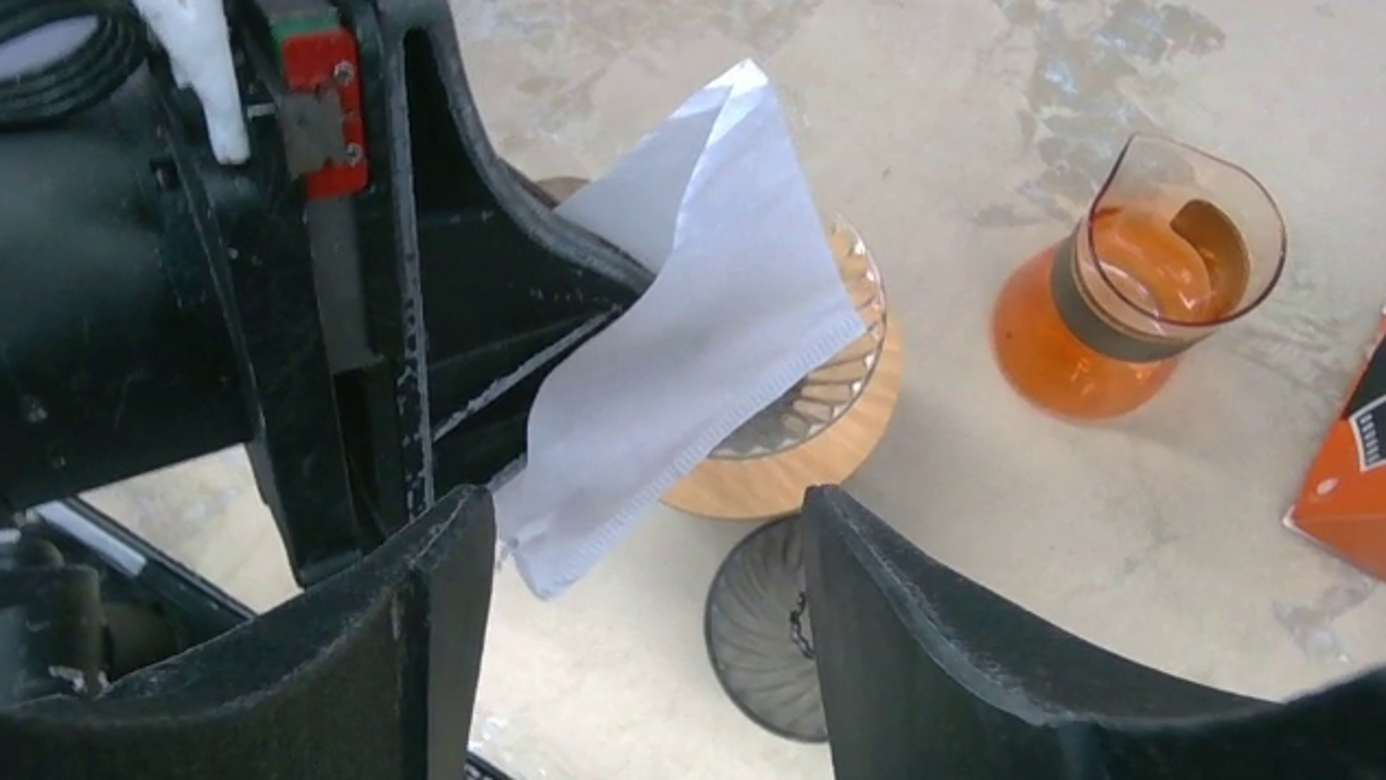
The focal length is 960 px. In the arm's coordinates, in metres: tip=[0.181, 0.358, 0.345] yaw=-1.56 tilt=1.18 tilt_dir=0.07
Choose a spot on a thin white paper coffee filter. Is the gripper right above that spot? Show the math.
Thin white paper coffee filter: at (738, 323)
Going straight down, the gripper lands at: (744, 621)
Gap right in the picture ≈ 0.013 m
Gap up in the picture ≈ 0.048 m
Picture right, in the arm's axes = (cos(yaw), sin(yaw)) = (cos(-1.56), sin(-1.56)) = (0.011, -1.000)
Picture up, in the arm's axes = (-sin(yaw), cos(yaw)) = (1.000, 0.011)
Move = gap right × picture right + gap up × picture up = 0.013 × (0.011, -1.000) + 0.048 × (1.000, 0.011) = (0.048, -0.012) m
Goal = tip + move = (0.181, 0.358) + (0.048, -0.012) = (0.229, 0.346) m
Length of the move = √(0.048² + (-0.012)²) = 0.049 m
Lined up (within 0.02 m)? 0.049 ≥ 0.02, so no
